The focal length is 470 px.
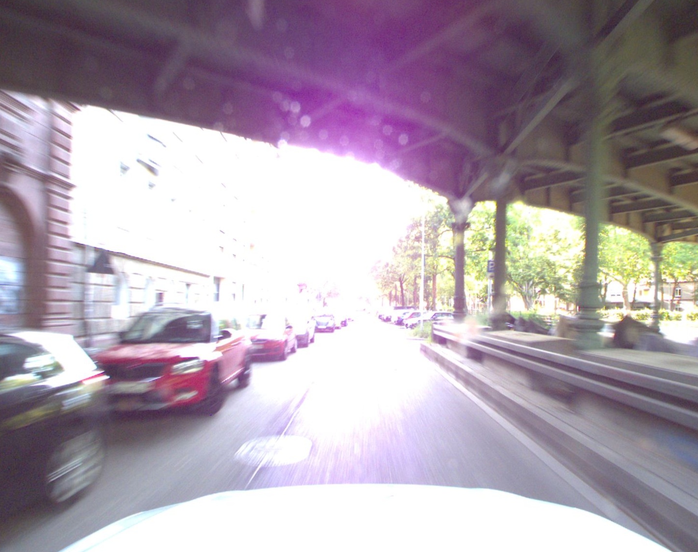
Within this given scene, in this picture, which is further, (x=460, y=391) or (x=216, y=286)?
(x=216, y=286)

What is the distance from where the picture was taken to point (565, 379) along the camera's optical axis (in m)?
5.39

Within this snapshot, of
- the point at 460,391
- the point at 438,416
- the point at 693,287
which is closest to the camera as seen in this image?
the point at 438,416

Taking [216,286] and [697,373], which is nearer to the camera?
[697,373]

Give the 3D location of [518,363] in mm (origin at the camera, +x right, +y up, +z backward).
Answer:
(2542, -1306, -7030)

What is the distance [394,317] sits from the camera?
49.3 meters

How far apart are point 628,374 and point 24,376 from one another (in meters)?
5.07

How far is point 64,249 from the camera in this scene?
11.5m

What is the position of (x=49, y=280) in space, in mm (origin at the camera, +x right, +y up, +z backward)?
(-6987, -124, -11080)

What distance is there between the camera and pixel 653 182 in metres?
14.7

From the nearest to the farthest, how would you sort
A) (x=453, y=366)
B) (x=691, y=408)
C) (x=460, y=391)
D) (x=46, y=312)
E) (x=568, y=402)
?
(x=691, y=408)
(x=568, y=402)
(x=460, y=391)
(x=453, y=366)
(x=46, y=312)

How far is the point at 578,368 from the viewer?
16.6 feet

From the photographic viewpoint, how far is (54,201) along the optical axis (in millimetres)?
11172

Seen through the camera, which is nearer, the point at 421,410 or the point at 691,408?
the point at 691,408

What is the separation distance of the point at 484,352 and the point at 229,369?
477 centimetres

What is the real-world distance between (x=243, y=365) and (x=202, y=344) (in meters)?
2.10

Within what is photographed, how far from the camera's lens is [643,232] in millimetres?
21294

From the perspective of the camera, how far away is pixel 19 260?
35.3 ft

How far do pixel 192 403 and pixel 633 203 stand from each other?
1923 cm

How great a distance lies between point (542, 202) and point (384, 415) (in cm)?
1244

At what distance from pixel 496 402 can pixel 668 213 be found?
1881cm

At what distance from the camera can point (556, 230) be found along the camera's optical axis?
101 feet

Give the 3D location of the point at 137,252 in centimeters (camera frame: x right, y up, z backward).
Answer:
(-710, 76, -1600)
